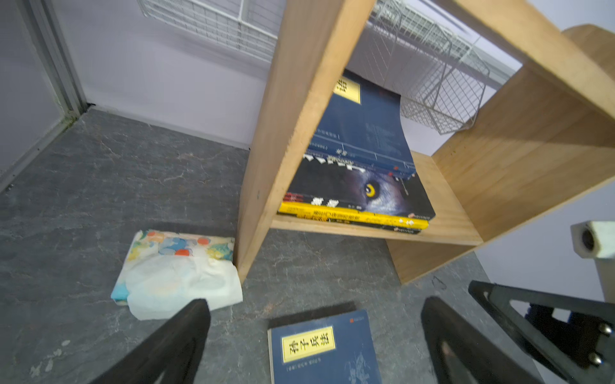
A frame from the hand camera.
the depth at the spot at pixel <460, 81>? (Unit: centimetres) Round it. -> It's 49 cm away.
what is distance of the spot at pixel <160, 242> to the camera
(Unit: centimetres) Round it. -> About 32 cm from the camera.
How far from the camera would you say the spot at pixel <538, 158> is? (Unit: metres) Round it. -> The depth is 0.32 m.
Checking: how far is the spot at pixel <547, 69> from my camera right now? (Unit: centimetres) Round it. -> It's 14 cm away.
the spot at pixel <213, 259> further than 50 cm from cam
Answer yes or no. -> No
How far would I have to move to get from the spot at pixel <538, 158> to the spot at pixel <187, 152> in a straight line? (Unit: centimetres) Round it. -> Looks like 65 cm.
